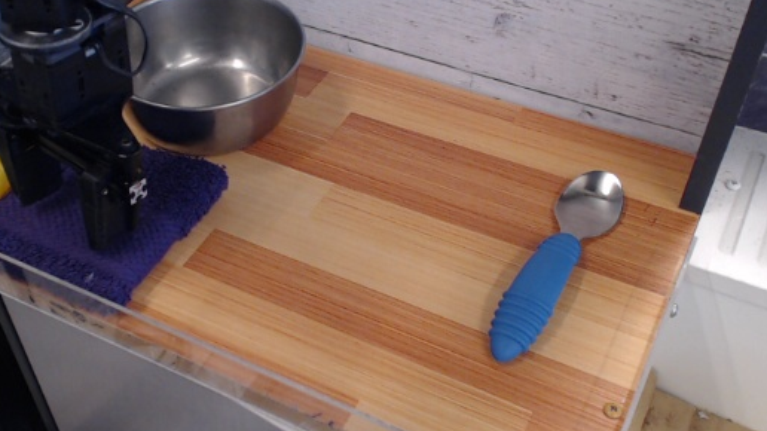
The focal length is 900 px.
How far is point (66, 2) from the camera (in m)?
0.38
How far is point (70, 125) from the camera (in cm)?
41.2
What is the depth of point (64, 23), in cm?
38.3
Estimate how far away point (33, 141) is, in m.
0.45
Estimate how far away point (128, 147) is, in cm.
40.0
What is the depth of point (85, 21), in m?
0.39
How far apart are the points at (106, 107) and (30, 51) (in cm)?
5.1
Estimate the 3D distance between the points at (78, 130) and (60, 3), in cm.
5.9
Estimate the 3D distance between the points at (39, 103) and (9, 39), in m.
0.04
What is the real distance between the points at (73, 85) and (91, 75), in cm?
1.0
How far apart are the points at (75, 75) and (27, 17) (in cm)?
3.4
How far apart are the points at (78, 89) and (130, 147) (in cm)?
3.8
